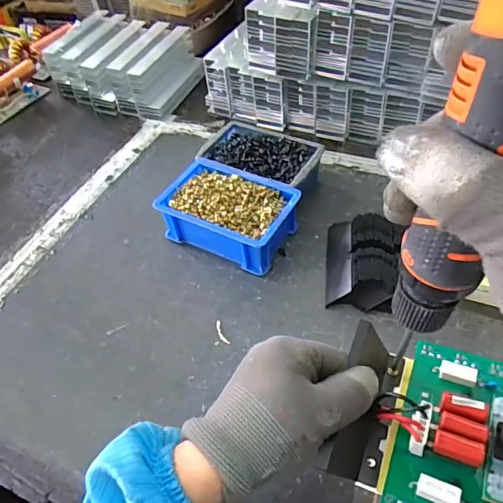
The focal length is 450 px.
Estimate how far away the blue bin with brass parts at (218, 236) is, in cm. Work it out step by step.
Edge pixels: (169, 185), (290, 234)
Physical size ≈ 15.8 cm
Size in pixels = √((290 − 169)² + (234 − 185)²) = 131 px
Depth = focal length × physical size ÷ size in pixels = 450 × 15.8 ÷ 131 = 54.3 cm
